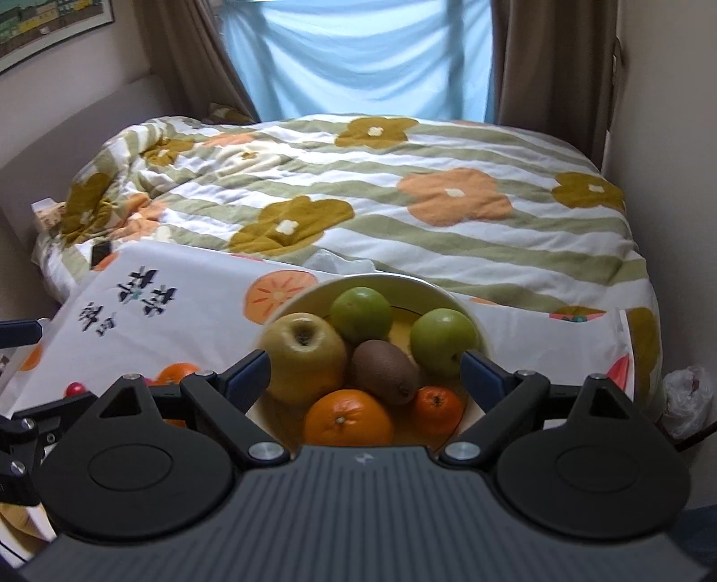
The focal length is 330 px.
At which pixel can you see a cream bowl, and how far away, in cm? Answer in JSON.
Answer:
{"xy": [407, 297], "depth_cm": 31.6}

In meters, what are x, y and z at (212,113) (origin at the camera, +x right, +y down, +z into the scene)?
(-0.837, -0.909, 1.560)

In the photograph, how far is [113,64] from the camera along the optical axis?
1068 millimetres

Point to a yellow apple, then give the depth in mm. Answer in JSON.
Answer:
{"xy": [304, 354], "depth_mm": 231}

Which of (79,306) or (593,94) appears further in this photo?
(593,94)

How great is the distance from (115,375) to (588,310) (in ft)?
2.38

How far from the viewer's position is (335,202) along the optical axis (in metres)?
0.82

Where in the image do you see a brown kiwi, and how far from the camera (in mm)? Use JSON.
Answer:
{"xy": [383, 372], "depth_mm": 227}

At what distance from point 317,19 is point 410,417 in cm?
164.4

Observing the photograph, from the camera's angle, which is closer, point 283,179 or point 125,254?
point 125,254

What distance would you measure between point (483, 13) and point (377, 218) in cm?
111.4

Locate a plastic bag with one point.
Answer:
[688, 401]

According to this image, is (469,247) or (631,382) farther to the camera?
(469,247)

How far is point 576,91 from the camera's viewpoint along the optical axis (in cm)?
97.2

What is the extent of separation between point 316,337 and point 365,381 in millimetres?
48

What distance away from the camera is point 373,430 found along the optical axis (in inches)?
7.82

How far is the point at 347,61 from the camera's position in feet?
4.37

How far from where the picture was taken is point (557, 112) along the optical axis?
1068 mm

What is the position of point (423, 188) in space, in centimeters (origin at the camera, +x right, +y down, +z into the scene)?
(15.4, -22.6, 82.8)

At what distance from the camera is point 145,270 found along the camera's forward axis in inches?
16.68

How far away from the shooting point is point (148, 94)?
1.28m
